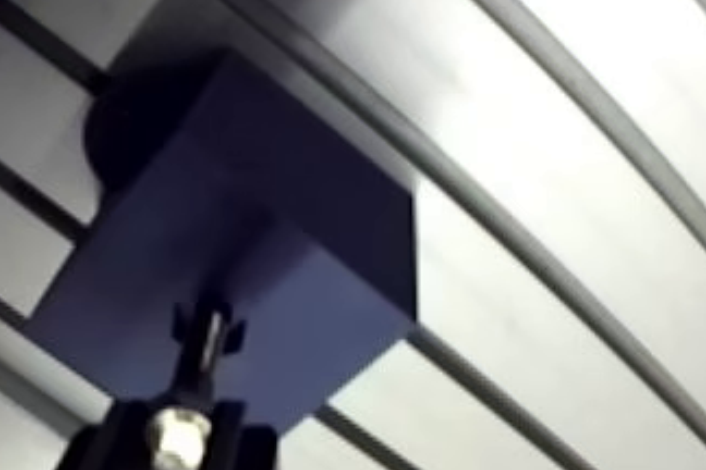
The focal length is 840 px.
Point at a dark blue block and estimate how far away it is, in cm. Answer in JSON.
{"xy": [253, 214], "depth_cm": 19.1}
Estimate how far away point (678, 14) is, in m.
0.215
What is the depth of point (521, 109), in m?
0.240
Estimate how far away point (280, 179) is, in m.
0.202
